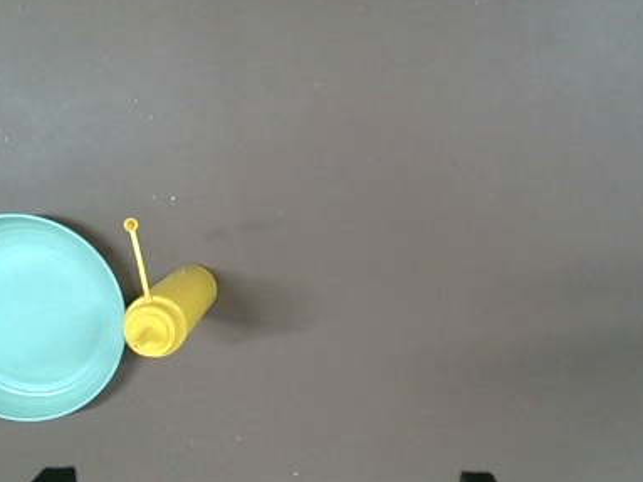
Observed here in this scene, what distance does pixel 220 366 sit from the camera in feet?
2.062

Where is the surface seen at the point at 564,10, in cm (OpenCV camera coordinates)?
(21.8, -20.6, 58.2)

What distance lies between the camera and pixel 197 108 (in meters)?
0.597

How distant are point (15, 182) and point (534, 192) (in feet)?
1.593

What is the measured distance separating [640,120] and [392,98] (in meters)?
0.228

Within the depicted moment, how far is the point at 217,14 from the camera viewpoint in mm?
586

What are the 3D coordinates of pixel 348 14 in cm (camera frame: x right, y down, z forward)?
(2.4, -20.3, 58.5)

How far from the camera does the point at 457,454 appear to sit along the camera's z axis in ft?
2.084

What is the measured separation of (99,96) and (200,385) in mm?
289

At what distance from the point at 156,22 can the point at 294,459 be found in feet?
1.425

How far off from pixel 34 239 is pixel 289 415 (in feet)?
0.970

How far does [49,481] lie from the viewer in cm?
13.9

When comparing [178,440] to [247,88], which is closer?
[247,88]

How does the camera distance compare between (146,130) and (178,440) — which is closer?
(146,130)

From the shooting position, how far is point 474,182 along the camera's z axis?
602mm

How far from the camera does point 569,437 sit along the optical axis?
0.631m

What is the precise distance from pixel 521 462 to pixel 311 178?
34.5 cm

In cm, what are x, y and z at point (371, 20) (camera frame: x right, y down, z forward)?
(4.5, -19.7, 58.6)

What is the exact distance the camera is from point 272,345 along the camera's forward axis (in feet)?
2.048

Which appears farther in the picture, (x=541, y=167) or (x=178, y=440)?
(x=178, y=440)

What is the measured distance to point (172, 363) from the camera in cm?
62.9
